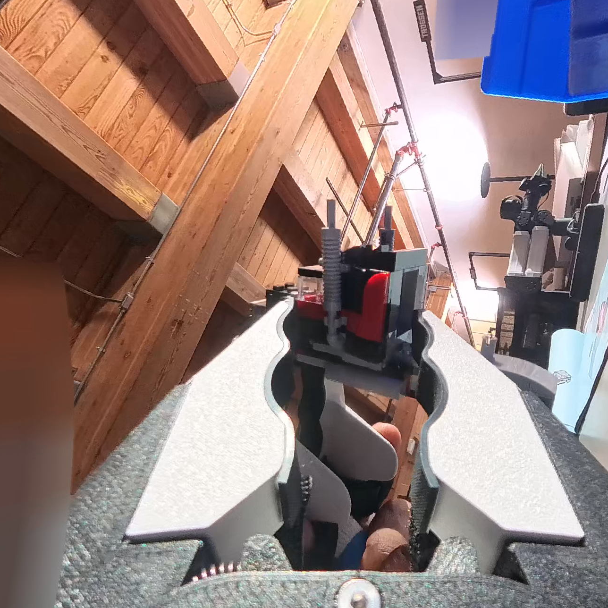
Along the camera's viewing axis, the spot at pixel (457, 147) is four hundred fifty-seven centimetres out.
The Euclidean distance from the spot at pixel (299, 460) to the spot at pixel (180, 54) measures three hundred thirty-six centimetres.
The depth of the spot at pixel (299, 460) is sixteen centimetres.
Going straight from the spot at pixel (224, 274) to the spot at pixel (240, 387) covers two hundred fifty-one centimetres.
